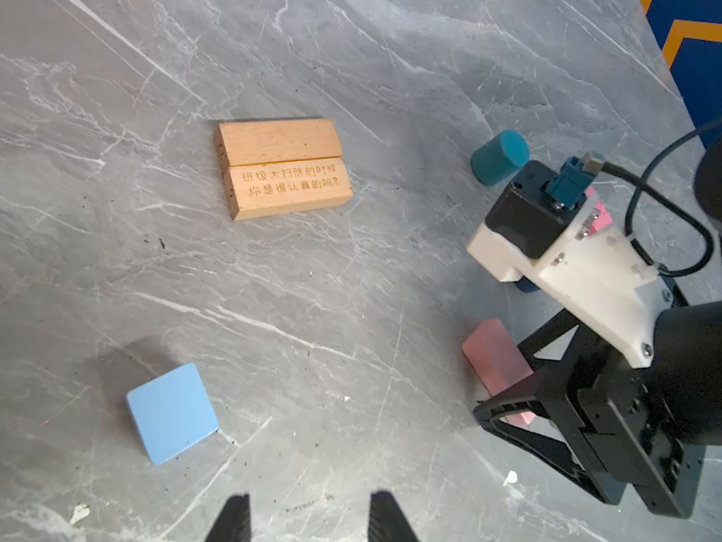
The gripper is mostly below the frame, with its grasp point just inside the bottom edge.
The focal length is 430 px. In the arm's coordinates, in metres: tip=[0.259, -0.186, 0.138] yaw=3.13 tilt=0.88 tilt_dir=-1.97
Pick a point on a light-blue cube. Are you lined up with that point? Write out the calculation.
Light-blue cube: pixel (171, 406)
Where the gripper would land if it went straight down: (195, 472)
Gap right in the image ≈ -0.017 m
Gap up in the image ≈ 0.028 m
Image right, in the arm's axes = (cos(yaw), sin(yaw)) = (cos(3.13), sin(3.13)) = (-1.000, 0.012)
Image up, in the arm's axes = (-sin(yaw), cos(yaw)) = (-0.012, -1.000)
Move = gap right · image right + gap up · image up = -0.017 · (-1.000, 0.012) + 0.028 · (-0.012, -1.000) = (0.017, -0.028) m
New position = tip + move = (0.259, -0.186) + (0.017, -0.028) = (0.276, -0.214) m
Length of the move = √(0.017² + (-0.028)²) = 0.033 m
Lined up (within 0.02 m)? 0.033 ≥ 0.02, so no
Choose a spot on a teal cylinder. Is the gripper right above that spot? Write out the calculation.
Teal cylinder: pixel (503, 155)
Where the gripper would land if it went straight down: (195, 472)
Gap right in the image ≈ 0.201 m
Gap up in the image ≈ 0.192 m
Image right, in the arm's axes = (cos(yaw), sin(yaw)) = (cos(3.13), sin(3.13)) = (-1.000, 0.012)
Image up, in the arm's axes = (-sin(yaw), cos(yaw)) = (-0.012, -1.000)
Move = gap right · image right + gap up · image up = 0.201 · (-1.000, 0.012) + 0.192 · (-0.012, -1.000) = (-0.203, -0.190) m
New position = tip + move = (0.259, -0.186) + (-0.203, -0.190) = (0.056, -0.376) m
Length of the move = √((-0.203)² + (-0.190)²) = 0.278 m
Lined up (within 0.02 m)? 0.278 ≥ 0.02, so no
